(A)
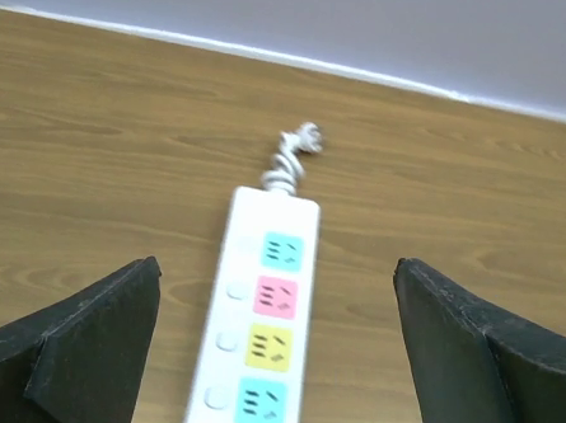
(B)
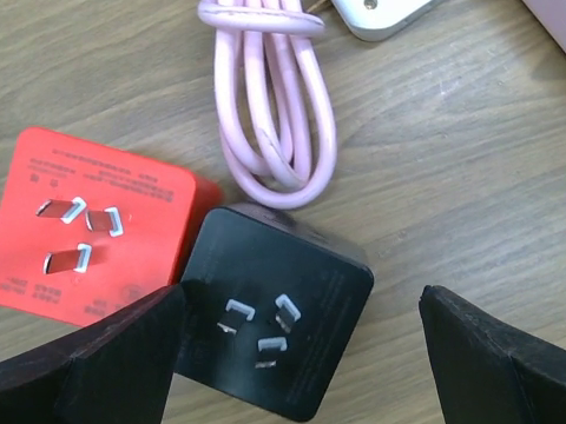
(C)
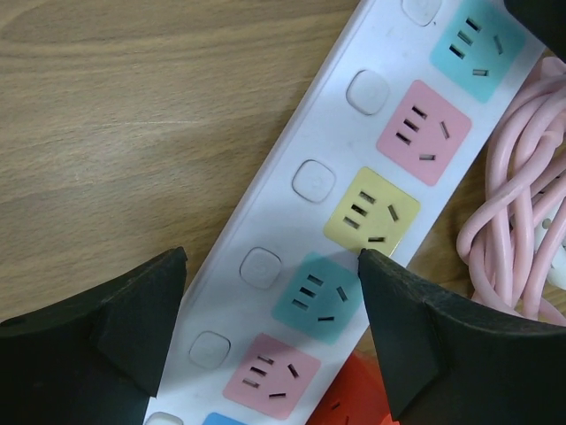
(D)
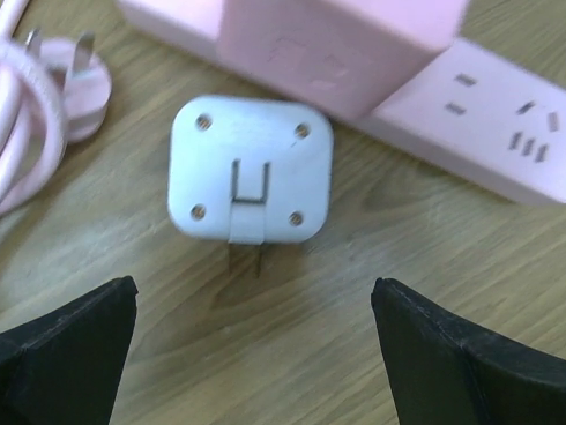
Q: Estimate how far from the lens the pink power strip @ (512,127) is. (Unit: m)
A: About 0.183 meters
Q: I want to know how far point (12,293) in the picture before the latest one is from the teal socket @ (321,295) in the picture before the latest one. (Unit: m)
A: About 0.139 meters
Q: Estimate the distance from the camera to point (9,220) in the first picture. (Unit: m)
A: About 0.423 meters
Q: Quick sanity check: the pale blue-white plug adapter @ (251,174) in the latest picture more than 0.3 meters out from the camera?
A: Nope
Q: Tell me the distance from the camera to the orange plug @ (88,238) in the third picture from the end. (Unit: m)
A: About 0.149 meters
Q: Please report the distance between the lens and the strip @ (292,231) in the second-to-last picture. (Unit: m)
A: About 0.142 meters
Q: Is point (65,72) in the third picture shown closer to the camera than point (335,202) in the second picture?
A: Yep
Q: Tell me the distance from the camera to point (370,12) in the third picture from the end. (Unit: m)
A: About 0.188 meters
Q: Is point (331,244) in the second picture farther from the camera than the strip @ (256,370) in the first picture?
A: Nope
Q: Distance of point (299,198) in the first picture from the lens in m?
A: About 0.459 meters
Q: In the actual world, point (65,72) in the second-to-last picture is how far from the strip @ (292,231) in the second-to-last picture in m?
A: About 0.117 meters
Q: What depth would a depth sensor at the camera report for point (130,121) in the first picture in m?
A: About 0.510 meters
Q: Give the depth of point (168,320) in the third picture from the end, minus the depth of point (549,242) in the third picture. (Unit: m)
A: -0.029 meters
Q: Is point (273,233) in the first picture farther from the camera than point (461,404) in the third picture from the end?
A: Yep
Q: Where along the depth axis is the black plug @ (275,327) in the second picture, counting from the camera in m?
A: About 0.144 meters
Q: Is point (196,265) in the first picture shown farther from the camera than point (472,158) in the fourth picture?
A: Yep
